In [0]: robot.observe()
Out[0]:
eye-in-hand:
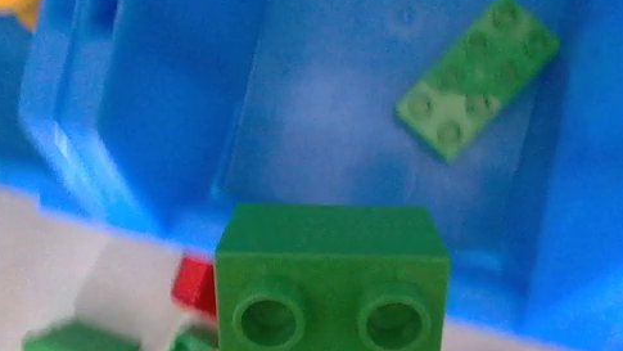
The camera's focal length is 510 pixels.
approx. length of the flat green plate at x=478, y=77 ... 0.065 m
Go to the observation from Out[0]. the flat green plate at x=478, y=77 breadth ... 0.033 m
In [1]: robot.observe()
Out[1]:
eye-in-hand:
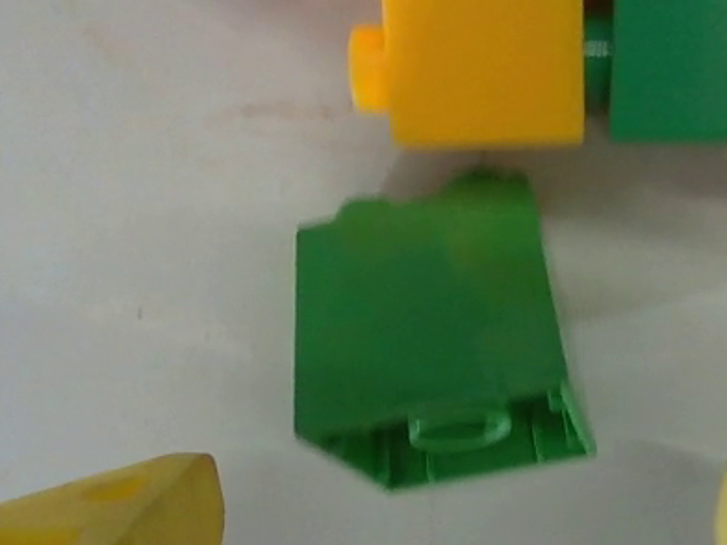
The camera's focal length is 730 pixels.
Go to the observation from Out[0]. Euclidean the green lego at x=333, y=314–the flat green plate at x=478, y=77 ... 0.158 m
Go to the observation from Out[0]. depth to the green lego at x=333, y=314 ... 0.070 m
